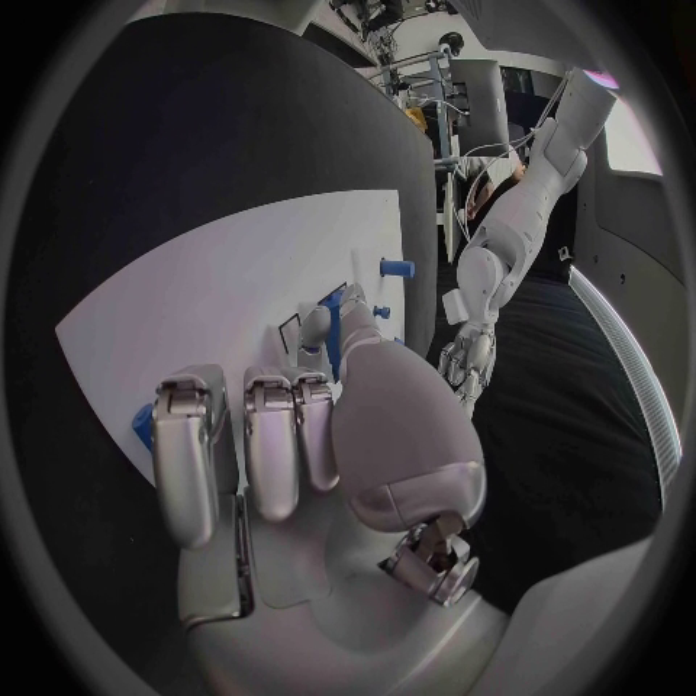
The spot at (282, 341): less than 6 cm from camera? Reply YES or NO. NO
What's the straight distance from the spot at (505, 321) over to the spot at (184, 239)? 188.0 cm
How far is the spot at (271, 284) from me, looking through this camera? 13.0 cm
